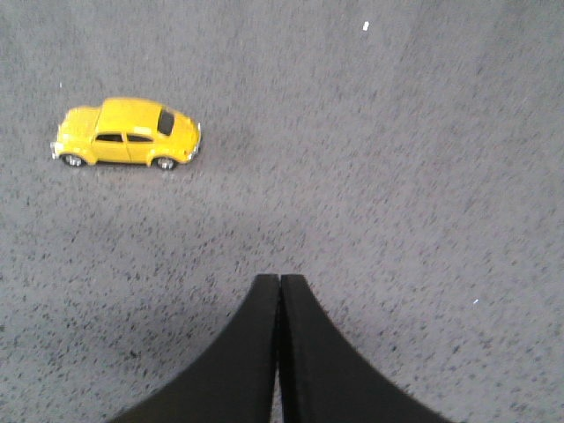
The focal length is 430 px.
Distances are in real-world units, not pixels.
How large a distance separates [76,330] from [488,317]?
0.259 meters

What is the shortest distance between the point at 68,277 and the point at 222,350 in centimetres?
24.7

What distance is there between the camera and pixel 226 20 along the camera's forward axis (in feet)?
1.494

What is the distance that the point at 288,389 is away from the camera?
0.086 meters

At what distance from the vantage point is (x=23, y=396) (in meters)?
0.245

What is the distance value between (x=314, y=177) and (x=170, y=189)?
0.111 m

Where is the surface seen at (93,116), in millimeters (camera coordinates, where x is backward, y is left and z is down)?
(-334, 141, -65)

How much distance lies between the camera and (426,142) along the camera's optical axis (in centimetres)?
36.7

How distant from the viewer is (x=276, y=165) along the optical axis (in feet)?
1.135

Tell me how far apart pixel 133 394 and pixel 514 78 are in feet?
1.367

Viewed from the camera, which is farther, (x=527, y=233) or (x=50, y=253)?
(x=527, y=233)

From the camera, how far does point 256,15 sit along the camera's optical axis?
1.516 feet

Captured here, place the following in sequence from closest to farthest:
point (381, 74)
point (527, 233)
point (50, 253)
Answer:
point (50, 253)
point (527, 233)
point (381, 74)

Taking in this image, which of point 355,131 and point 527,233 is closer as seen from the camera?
point 527,233

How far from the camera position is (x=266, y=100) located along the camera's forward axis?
0.389 metres

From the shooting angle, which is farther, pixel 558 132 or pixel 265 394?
pixel 558 132

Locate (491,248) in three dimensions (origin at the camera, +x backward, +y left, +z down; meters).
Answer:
(-0.311, -0.151, 0.034)

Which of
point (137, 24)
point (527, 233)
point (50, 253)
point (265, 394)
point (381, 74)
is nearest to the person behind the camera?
point (265, 394)

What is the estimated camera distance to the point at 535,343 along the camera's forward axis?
27.3 cm

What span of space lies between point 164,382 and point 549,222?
0.955 ft

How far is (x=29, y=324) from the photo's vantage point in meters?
0.268

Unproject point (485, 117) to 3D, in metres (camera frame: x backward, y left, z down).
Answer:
(-0.386, -0.182, -0.074)

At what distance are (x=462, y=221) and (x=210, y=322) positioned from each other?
195 millimetres
